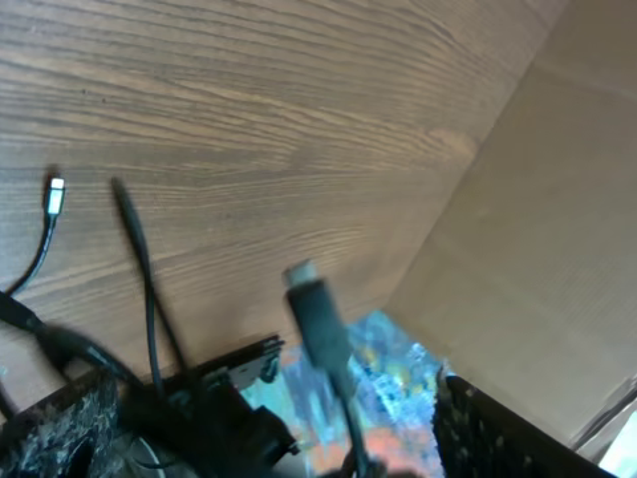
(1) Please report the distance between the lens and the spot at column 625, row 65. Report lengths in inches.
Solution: Around 28.5 in.
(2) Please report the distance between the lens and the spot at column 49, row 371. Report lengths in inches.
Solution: Around 14.9 in.
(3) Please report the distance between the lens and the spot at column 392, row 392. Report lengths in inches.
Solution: Around 42.3 in.
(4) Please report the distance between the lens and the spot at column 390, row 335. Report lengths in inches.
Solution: Around 41.4 in.
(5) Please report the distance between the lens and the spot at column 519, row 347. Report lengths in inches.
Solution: Around 34.5 in.
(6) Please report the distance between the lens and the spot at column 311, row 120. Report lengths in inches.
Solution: Around 17.7 in.
